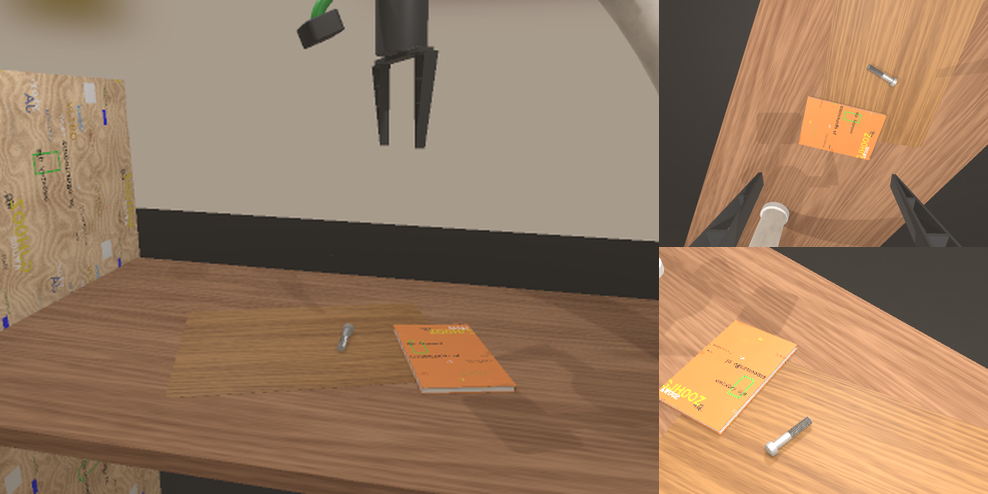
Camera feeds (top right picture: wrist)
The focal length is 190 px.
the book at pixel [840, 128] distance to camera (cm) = 46.7
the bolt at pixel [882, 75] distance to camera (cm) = 40.4
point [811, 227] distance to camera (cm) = 63.5
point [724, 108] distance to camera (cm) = 145.1
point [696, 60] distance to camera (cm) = 131.7
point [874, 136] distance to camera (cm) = 47.0
